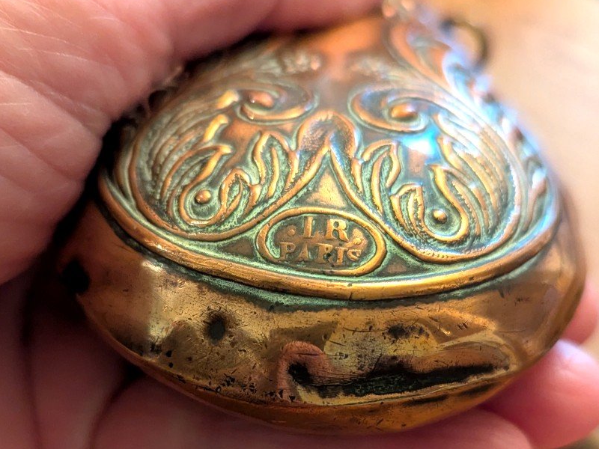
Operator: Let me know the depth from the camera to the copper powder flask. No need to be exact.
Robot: It's roughly 20 centimeters from the lens.
